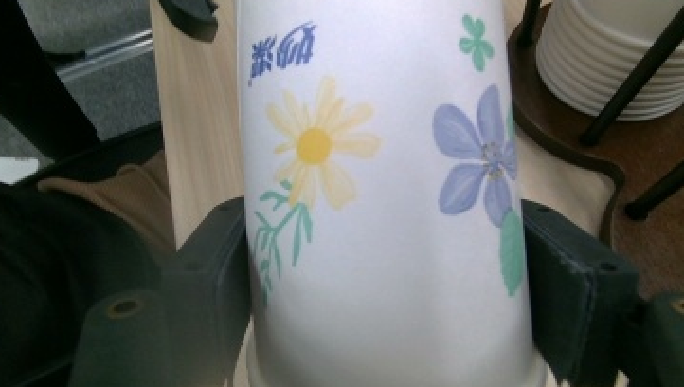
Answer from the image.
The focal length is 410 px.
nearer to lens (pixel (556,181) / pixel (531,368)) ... pixel (531,368)
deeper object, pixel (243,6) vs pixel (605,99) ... pixel (605,99)
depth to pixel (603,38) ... 160 mm
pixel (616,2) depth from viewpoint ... 149 mm
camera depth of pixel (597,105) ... 185 mm
